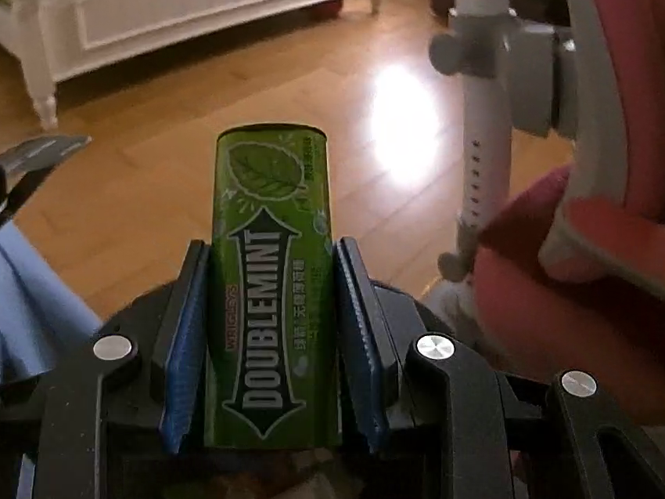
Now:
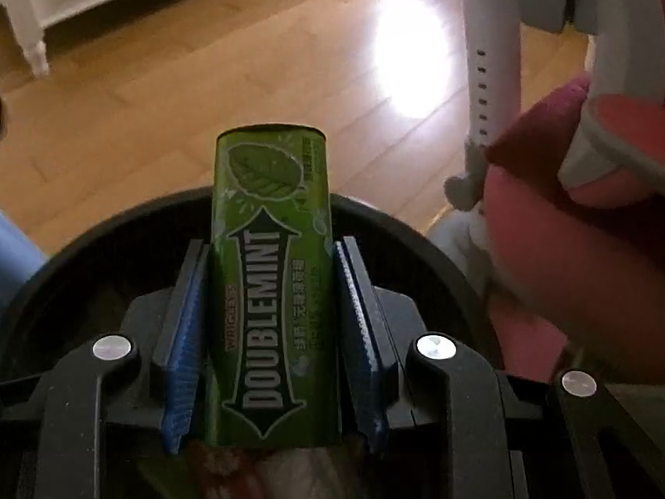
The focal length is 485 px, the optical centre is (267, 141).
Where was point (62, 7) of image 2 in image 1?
[76, 63]
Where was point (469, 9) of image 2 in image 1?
[468, 104]
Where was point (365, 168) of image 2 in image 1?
[362, 238]
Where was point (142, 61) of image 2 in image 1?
[150, 123]
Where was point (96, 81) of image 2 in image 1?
[105, 140]
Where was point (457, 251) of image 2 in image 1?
[446, 316]
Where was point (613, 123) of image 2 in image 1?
[581, 223]
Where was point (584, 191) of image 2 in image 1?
[560, 268]
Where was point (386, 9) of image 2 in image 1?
[383, 83]
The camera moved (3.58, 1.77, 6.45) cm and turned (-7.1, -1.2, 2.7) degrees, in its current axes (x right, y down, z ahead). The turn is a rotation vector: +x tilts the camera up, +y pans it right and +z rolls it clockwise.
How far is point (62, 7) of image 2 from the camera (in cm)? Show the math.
Same point in image 1: (76, 63)
Lens distortion: too large to triangulate
Depth by eye: about 145.3 cm
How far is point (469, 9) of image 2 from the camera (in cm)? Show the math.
Same point in image 1: (468, 104)
Lens distortion: too large to triangulate
Depth by eye: about 48.3 cm
